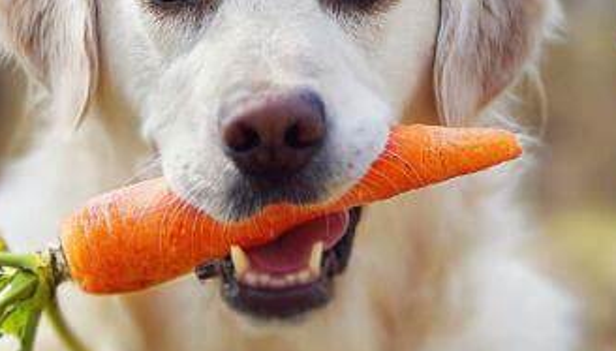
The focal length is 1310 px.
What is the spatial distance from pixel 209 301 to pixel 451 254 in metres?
0.46

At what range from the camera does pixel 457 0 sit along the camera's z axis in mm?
2269

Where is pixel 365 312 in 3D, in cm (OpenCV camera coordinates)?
(11, 25, 245)

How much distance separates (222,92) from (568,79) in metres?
4.82

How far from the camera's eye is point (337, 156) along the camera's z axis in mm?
1874

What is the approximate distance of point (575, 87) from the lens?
6.46 meters

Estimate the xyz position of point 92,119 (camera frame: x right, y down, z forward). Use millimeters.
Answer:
(-386, -101, 2369)

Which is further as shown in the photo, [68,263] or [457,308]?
[457,308]

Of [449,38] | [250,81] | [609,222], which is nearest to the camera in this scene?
[250,81]

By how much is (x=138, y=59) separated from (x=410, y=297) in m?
0.70

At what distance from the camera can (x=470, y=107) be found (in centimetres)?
231

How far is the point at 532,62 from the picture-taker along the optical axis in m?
2.44

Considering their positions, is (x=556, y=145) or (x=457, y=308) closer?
(x=457, y=308)

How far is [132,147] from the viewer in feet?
7.55

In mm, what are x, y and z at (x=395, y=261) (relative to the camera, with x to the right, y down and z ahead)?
(162, 159, 2431)

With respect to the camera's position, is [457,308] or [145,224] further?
[457,308]

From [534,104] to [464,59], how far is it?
1.96 ft

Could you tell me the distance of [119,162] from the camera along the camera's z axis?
2345 millimetres

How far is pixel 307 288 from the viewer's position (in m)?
2.11

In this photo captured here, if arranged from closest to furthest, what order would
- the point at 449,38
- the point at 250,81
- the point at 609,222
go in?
the point at 250,81 < the point at 449,38 < the point at 609,222

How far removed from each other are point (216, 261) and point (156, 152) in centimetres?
22

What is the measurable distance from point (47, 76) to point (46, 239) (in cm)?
31

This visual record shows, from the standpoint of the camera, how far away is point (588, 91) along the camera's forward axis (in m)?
6.46
